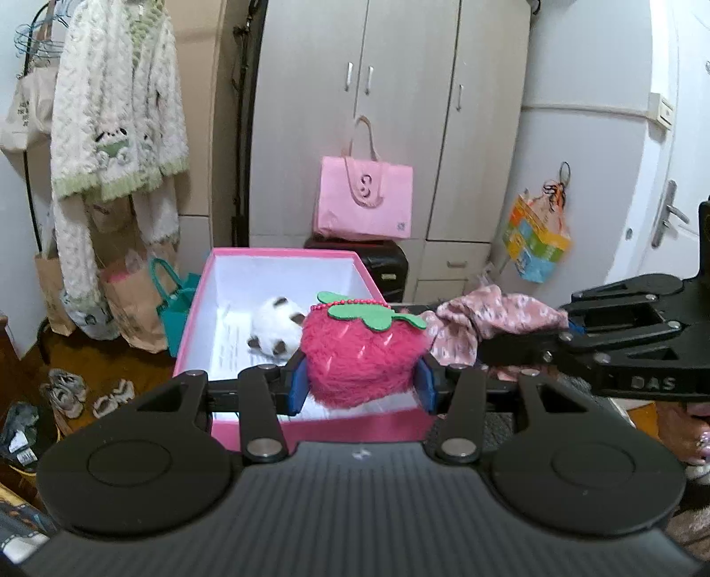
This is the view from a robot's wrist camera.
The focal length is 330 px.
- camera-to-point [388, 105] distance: 104.5 cm.
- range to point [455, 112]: 110.0 cm.
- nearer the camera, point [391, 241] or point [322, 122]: Point [322, 122].
